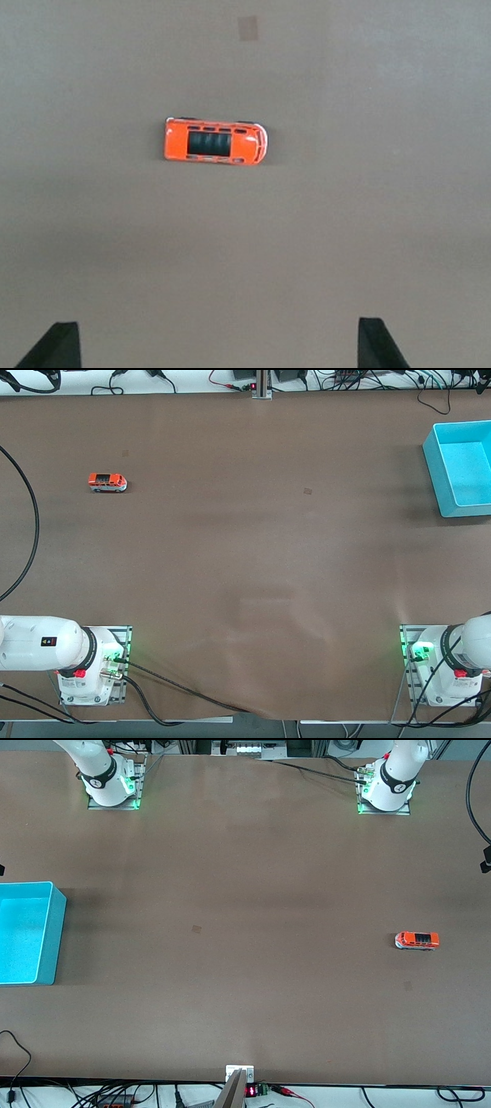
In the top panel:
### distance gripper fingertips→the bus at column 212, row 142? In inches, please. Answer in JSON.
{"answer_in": 15.4}

